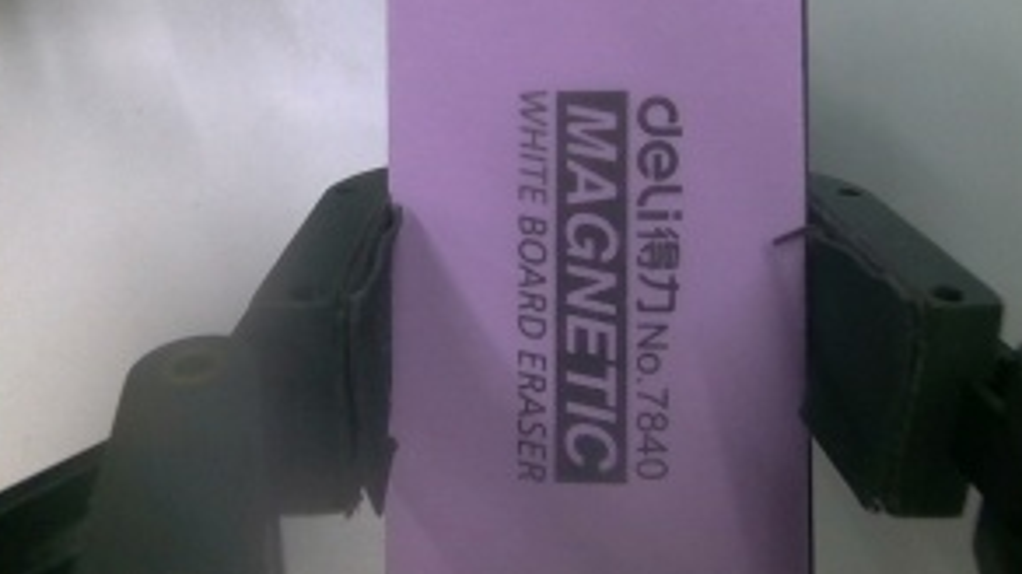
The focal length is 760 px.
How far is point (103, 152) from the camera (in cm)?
25.5
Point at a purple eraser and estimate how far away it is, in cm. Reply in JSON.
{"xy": [600, 467], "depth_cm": 8.9}
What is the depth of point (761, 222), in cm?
8.7
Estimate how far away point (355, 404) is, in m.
0.074
